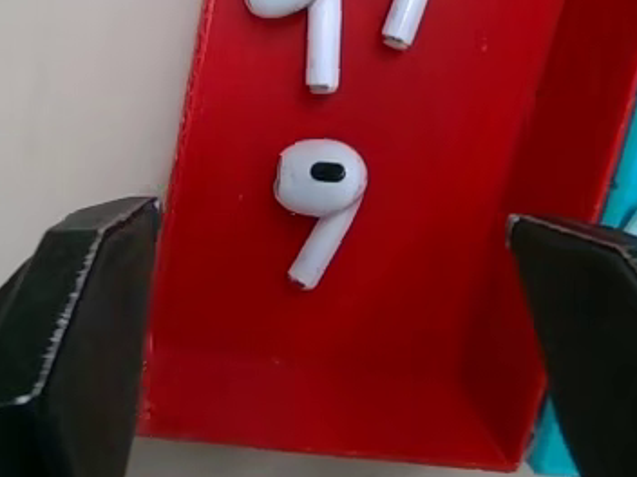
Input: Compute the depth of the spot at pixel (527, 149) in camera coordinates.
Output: about 145 mm
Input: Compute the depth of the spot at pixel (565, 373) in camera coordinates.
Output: about 88 mm
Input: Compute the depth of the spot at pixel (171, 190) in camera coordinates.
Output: about 136 mm
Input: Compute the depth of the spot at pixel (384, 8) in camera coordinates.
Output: about 134 mm
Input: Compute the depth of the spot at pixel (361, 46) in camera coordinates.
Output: about 136 mm
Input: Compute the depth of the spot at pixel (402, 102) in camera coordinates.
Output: about 141 mm
